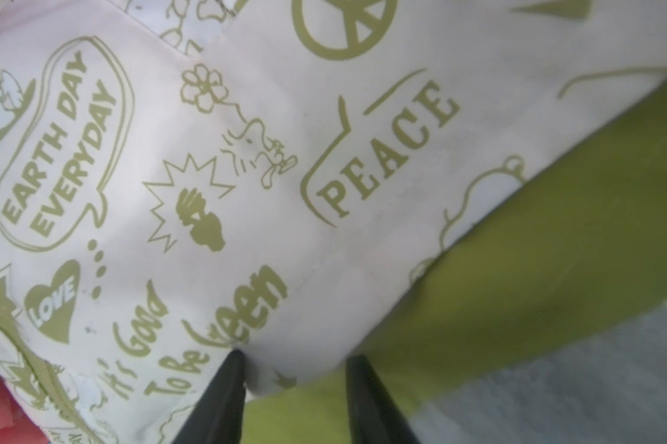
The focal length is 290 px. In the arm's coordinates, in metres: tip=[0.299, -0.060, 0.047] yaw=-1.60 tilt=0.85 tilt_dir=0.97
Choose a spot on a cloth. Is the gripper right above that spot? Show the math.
Cloth: at (207, 199)
Where the gripper would land: (293, 366)
Offset right in the picture ≈ -0.023 m
Offset up in the picture ≈ 0.049 m
Picture right, in the arm's axes = (cos(yaw), sin(yaw)) = (cos(-1.60), sin(-1.60)) = (-0.029, -1.000)
Picture up, in the arm's axes = (-sin(yaw), cos(yaw)) = (1.000, -0.029)
Move = offset right × picture right + offset up × picture up = -0.023 × (-0.029, -1.000) + 0.049 × (1.000, -0.029) = (0.050, 0.022) m
Goal = tip + move = (0.299, -0.060) + (0.050, 0.022) = (0.349, -0.038) m
Distance to move = √(0.050² + 0.022²) = 0.055 m
Lined up (within 0.02 m)? 0.055 ≥ 0.02, so no
